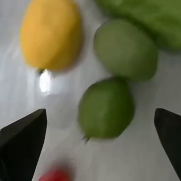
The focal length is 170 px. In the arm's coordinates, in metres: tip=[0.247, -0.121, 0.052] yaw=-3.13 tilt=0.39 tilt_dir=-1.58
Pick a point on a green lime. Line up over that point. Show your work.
Green lime: pixel (105, 107)
Going straight down, the gripper lands at: (96, 112)
Gap right in the image ≈ 0.007 m
Gap up in the image ≈ 0.004 m
Image right, in the arm's axes = (cos(yaw), sin(yaw)) = (cos(-3.13), sin(-3.13)) = (-1.000, -0.012)
Image up, in the arm's axes = (-sin(yaw), cos(yaw)) = (0.012, -1.000)
Move = gap right × image right + gap up × image up = 0.007 × (-1.000, -0.012) + 0.004 × (0.012, -1.000) = (-0.007, -0.004) m
Target = tip + move = (0.247, -0.121) + (-0.007, -0.004) = (0.240, -0.125) m
Distance to move = √((-0.007)² + (-0.004)²) = 0.008 m
Lined up already (within 0.02 m)? 0.008 < 0.02, so yes
